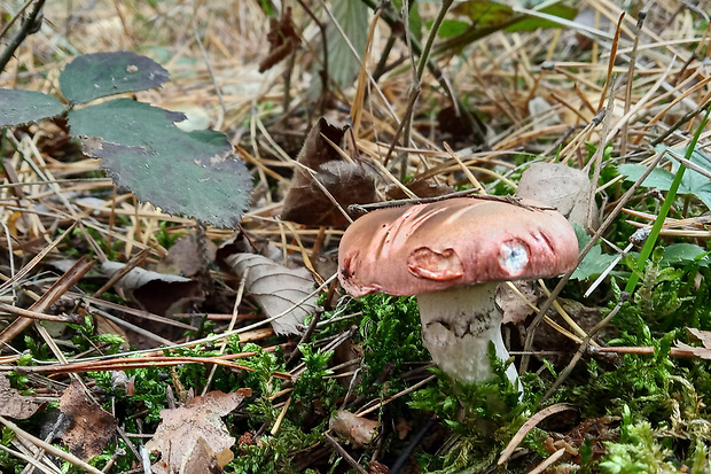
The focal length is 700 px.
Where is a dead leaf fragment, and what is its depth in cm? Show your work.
Location: (328, 179)
Opposite edges: (317, 224), (337, 126)
Size in pixels = sqrt((337 - 317)^2 + (224 - 126)^2) = 100 px
Real size ≈ 3.6 cm
Distance = focal length * real size / size in pixels = 700 * 3.6 / 100 = 25.2 cm
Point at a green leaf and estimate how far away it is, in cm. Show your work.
Location: (165, 161)
Opposite edges: (71, 110), (245, 204)
Size in pixels = sqrt((245 - 71)^2 + (204 - 110)^2) = 198 px
Real size ≈ 6.1 cm
Distance = focal length * real size / size in pixels = 700 * 6.1 / 198 = 21.6 cm
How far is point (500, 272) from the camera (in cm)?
16.2
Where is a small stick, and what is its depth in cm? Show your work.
Location: (450, 196)
Opposite edges: (349, 206), (555, 208)
Size in pixels = sqrt((555 - 349)^2 + (208 - 206)^2) = 206 px
Real size ≈ 5.7 cm
Distance = focal length * real size / size in pixels = 700 * 5.7 / 206 = 19.4 cm
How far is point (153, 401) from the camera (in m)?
0.21
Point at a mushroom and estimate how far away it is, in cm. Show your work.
Location: (455, 269)
Opposite edges: (338, 271), (575, 264)
Size in pixels = sqrt((575 - 338)^2 + (271 - 264)^2) = 237 px
Real size ≈ 5.7 cm
Distance = focal length * real size / size in pixels = 700 * 5.7 / 237 = 16.8 cm
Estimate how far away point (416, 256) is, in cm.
16.6
